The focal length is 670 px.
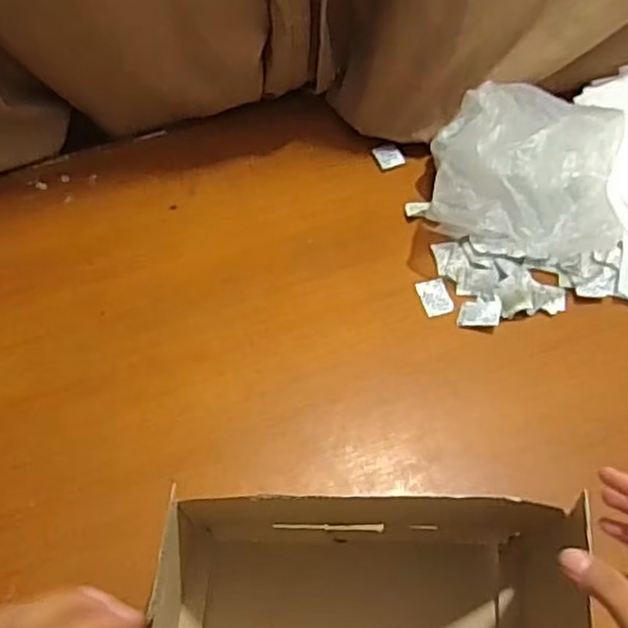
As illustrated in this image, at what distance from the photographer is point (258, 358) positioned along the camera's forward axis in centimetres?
66.8

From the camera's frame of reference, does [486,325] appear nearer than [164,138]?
Yes

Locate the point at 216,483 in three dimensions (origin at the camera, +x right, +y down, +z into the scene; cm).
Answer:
(-8.9, 15.5, 59.3)

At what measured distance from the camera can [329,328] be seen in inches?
27.15

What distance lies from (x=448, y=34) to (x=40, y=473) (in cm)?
56.9

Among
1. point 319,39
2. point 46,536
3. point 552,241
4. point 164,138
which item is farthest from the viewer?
point 164,138

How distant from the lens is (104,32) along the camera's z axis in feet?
2.195

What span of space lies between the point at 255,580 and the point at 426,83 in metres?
0.528

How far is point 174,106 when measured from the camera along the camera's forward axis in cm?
78.9

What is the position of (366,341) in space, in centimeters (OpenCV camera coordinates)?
(5.1, 3.0, 68.1)

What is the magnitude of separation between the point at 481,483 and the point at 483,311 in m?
0.180

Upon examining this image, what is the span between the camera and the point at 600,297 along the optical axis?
0.717 metres

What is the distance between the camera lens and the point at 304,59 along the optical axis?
76.2 cm

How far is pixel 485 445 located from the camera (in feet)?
2.066

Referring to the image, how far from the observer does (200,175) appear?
0.793 m

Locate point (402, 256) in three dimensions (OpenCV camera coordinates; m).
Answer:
(0.093, -0.058, 0.741)

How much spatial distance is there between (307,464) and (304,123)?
0.431 meters

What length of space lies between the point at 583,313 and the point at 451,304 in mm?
133

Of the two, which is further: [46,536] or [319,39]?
[319,39]

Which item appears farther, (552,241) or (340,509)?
(552,241)

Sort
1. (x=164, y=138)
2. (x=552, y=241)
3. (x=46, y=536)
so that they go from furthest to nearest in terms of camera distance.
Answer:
1. (x=164, y=138)
2. (x=552, y=241)
3. (x=46, y=536)

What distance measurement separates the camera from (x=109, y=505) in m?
0.569

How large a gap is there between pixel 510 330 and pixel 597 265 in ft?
0.389
